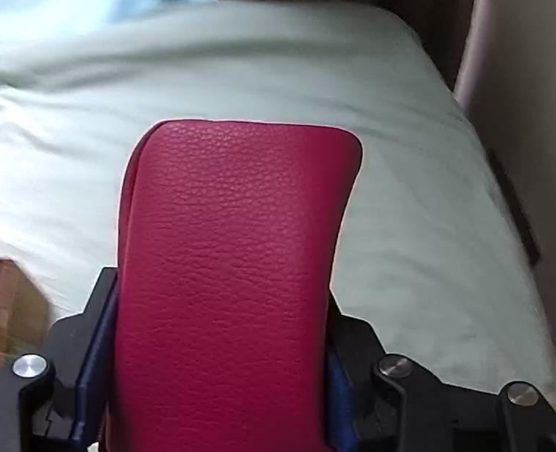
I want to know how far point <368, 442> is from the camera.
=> 0.072 metres from the camera.
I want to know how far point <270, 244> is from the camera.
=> 0.094 metres from the camera.
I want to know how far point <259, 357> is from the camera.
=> 0.087 metres from the camera.
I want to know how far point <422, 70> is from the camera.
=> 0.626 metres from the camera.
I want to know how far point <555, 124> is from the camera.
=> 0.625 metres from the camera.
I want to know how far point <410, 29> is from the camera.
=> 0.681 metres from the camera.
